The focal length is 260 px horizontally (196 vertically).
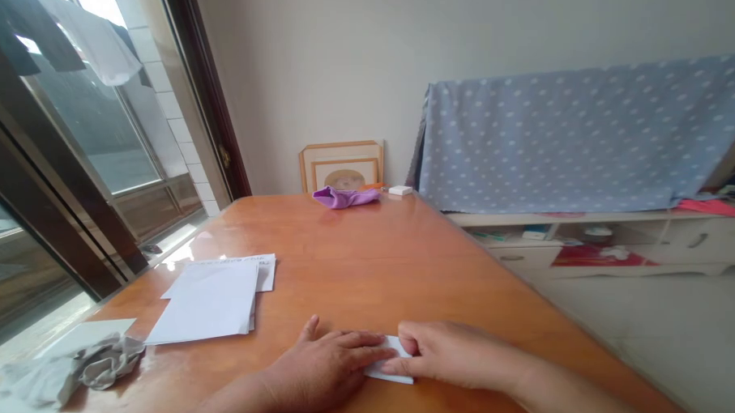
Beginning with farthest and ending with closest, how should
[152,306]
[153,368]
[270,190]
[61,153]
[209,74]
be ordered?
1. [270,190]
2. [209,74]
3. [61,153]
4. [152,306]
5. [153,368]

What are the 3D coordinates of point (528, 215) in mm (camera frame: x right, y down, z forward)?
(843, 91, 1635)

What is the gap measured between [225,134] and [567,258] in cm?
220.0

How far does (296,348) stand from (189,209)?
12.276 feet

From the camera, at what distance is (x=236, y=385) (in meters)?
0.19

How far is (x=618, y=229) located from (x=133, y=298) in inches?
104.39

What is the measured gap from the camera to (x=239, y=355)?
0.29 m

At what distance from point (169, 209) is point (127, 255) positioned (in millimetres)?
3097

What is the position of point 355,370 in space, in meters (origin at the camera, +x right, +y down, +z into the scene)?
(-0.010, 0.242, 0.252)

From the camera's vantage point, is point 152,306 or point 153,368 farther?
point 152,306

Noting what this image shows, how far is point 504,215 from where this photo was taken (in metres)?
1.65

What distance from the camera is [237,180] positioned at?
1328mm

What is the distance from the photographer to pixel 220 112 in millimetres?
1217

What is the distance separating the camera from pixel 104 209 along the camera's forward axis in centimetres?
52.7

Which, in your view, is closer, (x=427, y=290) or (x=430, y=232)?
(x=427, y=290)

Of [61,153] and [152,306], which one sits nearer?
[152,306]

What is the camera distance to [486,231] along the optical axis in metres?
1.66

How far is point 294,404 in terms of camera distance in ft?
0.64

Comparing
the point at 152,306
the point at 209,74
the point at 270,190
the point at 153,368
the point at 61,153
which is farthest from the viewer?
the point at 270,190

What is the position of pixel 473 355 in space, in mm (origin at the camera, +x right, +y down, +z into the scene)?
(102, 192, 245)

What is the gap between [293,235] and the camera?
28.60 inches

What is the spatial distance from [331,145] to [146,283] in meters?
1.31

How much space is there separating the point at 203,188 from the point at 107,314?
46.19 inches
